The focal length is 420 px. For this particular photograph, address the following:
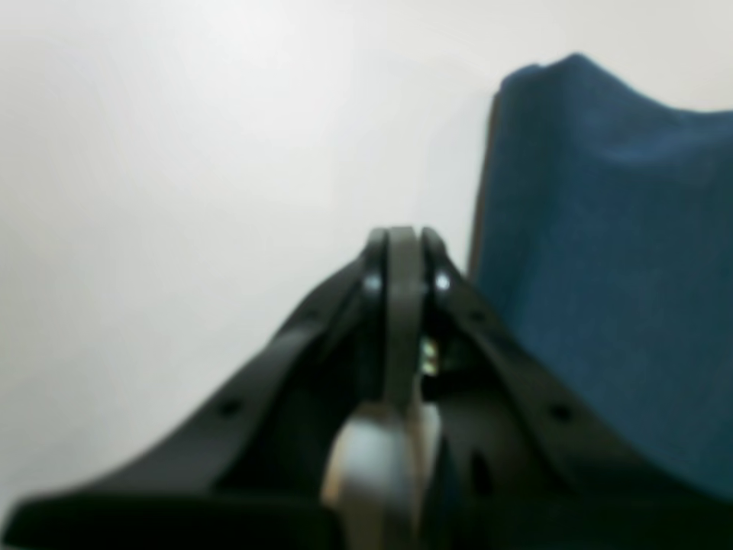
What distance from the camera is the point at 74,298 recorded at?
11.4 cm

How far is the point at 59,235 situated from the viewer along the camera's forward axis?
11.2 cm

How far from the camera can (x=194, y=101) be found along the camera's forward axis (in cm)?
11.6

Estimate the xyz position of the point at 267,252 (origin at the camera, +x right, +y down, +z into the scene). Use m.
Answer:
(-0.028, -0.007, 0.123)

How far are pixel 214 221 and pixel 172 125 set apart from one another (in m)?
0.027

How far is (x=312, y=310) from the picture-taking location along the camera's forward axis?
9.0cm

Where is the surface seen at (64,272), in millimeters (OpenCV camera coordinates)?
(-78, -1, 113)

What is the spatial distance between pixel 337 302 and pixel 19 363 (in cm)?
8.8

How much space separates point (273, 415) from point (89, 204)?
0.085 m

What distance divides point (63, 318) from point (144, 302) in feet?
0.065

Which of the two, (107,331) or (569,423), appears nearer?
(569,423)

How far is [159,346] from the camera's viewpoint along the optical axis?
120mm

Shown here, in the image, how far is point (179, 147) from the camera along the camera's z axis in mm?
116

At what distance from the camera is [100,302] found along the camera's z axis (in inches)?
4.54

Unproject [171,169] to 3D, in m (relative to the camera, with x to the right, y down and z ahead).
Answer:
(-0.052, -0.028, 0.116)

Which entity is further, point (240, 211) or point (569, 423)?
point (240, 211)

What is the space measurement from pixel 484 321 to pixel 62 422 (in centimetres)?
11.5

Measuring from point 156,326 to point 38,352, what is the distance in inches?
1.13

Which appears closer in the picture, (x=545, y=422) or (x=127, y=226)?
(x=545, y=422)

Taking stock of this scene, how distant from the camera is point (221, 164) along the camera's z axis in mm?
119

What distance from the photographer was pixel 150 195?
0.379 feet
